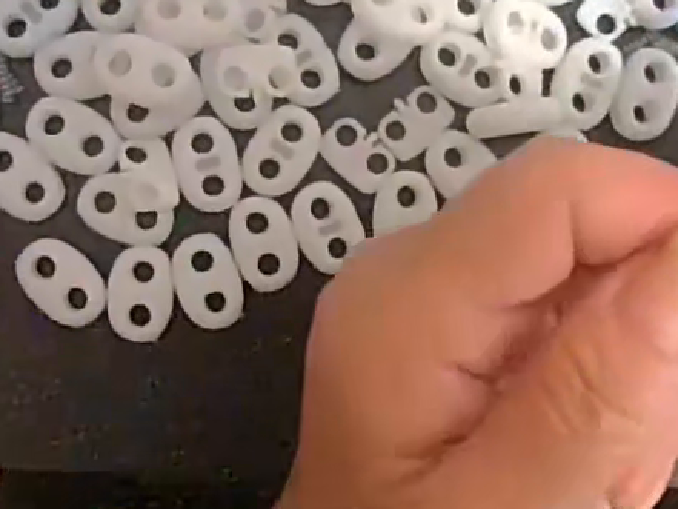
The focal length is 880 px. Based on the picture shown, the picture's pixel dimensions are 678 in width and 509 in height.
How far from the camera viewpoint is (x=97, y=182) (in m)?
0.204

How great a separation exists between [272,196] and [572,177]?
0.289 feet

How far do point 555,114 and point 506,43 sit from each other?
0.068 feet

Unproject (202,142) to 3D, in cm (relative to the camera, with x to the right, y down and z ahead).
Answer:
(-3.2, -2.7, 20.7)

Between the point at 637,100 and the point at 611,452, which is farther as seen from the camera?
the point at 637,100

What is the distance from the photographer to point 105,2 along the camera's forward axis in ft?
0.667

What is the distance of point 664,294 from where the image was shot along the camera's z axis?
140mm

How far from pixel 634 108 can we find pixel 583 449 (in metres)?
0.110

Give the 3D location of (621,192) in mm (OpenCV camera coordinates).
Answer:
(45, -10, 140)

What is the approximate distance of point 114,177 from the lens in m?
0.204

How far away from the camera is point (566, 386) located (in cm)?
13.7

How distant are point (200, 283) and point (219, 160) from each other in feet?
0.096

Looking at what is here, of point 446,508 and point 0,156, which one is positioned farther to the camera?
point 0,156

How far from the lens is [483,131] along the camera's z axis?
21.3 cm

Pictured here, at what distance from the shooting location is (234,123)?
0.678 ft

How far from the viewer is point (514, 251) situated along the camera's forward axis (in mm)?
139

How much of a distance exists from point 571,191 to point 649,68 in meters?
0.095

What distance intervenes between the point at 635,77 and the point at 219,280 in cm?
11.2

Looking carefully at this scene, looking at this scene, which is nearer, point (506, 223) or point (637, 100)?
point (506, 223)

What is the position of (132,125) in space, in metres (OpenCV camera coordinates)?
(-0.048, -0.030, 0.204)

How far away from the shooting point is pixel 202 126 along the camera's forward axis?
206 millimetres
